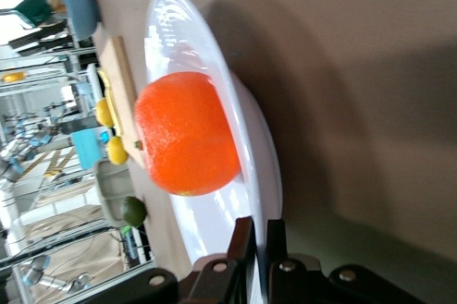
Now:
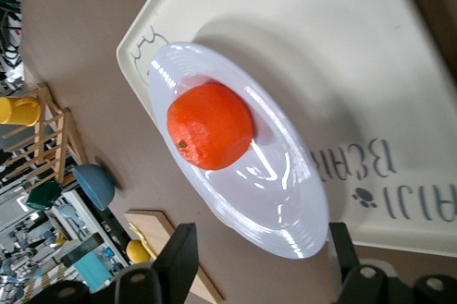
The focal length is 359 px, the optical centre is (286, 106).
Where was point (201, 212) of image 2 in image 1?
[139, 10]
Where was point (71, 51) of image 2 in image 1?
out of view
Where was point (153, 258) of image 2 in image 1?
[115, 118]
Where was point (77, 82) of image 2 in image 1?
out of view
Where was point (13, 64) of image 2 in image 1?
out of view
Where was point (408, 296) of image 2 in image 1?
on the gripper
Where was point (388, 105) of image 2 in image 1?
out of view
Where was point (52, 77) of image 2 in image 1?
out of view
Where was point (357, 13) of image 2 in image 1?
out of view
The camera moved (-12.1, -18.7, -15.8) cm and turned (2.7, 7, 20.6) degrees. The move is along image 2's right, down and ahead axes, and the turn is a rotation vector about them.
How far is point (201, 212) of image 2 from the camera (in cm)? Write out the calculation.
Same point in image 1: (139, 10)
Lens distortion: small
With the camera's turn undone = (139, 10) rotated by (-2.7, -7, -20.6) degrees = (64, 91)
Shift in x = 64 - 201 = -137 px
Pixels from centre = 64 - 286 = -222 px
Depth = (focal length * move right - pixels from centre * move ahead) / shift = (359 * (-12.1) - (-222) * (-15.8)) / (-137) = (-4343.9 - 3507.6) / (-137) = -7851.5 / (-137) = 57.3 cm
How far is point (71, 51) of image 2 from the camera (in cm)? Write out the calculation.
Same point in image 1: out of view, so can't triangulate
Depth by eye ≈ 60.7 cm
